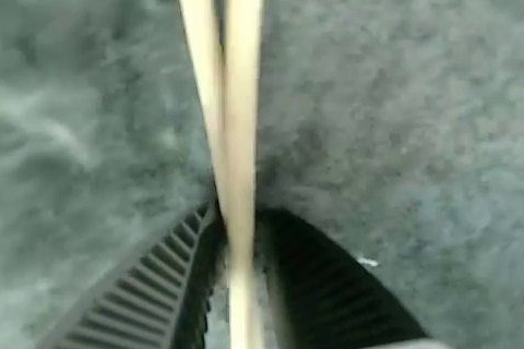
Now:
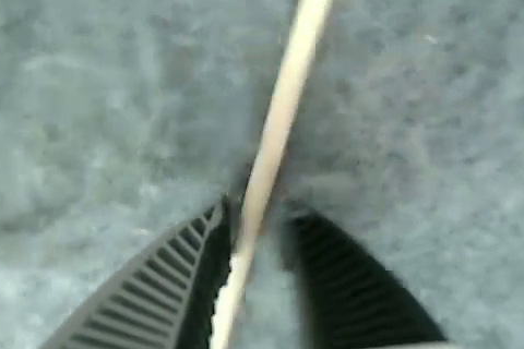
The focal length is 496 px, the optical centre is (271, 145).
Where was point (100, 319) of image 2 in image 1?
on the gripper
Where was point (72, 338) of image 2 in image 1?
on the gripper
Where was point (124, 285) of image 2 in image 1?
on the gripper
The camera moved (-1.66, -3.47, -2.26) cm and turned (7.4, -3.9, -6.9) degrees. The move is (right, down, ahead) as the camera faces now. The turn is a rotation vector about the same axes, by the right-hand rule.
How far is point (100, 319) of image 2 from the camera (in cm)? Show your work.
In image 1: it moves with the camera, so can't triangulate
Estimated depth ≈ 8.8 cm
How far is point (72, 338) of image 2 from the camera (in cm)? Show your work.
In image 1: it moves with the camera, so can't triangulate
Estimated depth ≈ 8.4 cm
